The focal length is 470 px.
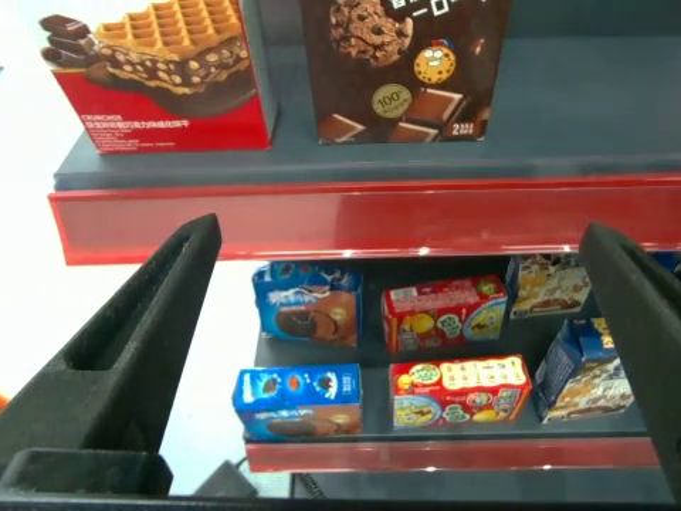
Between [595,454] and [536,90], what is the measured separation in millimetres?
441

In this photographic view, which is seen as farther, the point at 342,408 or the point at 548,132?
the point at 342,408

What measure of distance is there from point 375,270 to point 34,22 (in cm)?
46.9

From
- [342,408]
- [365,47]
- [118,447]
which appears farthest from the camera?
[342,408]

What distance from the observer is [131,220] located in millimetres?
253

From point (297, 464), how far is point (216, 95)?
0.455m

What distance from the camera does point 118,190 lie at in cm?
25.0

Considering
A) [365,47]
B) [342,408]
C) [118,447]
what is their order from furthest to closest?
[342,408] → [365,47] → [118,447]

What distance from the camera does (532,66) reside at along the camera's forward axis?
11.61 inches

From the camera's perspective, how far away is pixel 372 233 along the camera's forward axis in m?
0.248

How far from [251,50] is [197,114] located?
0.145ft

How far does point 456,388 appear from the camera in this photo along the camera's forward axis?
482mm

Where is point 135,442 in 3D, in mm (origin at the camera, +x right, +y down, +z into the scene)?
(-36, 33, 83)

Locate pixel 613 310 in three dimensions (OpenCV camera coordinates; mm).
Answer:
(66, 13, 108)

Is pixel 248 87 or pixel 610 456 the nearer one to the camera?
pixel 248 87

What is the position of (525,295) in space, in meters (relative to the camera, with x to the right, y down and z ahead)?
(0.242, 0.053, 0.590)

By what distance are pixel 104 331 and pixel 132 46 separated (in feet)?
0.578

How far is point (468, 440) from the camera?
51.6 cm

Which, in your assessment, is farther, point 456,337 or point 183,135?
point 456,337

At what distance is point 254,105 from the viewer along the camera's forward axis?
23.4cm

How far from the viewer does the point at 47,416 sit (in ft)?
0.235

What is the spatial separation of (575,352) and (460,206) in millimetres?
286

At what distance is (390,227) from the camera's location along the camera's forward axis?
24.6 cm
